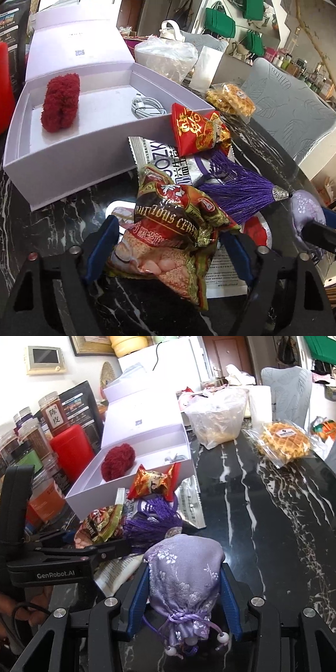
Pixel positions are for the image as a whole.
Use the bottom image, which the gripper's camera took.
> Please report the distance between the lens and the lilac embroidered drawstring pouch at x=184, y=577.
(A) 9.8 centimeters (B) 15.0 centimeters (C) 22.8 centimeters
A
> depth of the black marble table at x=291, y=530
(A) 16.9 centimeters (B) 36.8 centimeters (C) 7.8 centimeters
A
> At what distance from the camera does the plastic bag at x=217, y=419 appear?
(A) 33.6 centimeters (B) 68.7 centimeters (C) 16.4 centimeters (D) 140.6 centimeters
A
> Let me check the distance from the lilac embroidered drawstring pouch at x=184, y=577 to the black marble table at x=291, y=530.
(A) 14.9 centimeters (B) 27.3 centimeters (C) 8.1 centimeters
A
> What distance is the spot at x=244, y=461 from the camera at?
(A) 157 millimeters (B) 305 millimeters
B
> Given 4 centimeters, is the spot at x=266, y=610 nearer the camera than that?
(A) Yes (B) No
B
